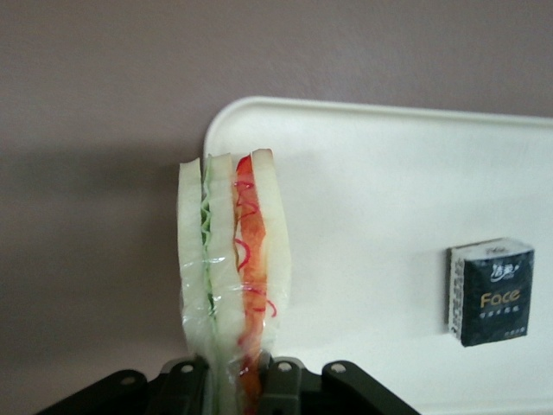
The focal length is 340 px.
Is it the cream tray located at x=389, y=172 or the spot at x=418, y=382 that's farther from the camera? The spot at x=418, y=382 is the farther one.
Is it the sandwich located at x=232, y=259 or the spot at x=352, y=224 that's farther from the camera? The spot at x=352, y=224 is the farther one.
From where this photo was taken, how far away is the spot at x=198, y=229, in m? Around 0.139 m.
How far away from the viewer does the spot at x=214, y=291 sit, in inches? Its depth is about 5.0 in.
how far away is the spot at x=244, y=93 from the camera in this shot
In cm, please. Depth: 22.0 cm.
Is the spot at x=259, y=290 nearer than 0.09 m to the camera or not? No
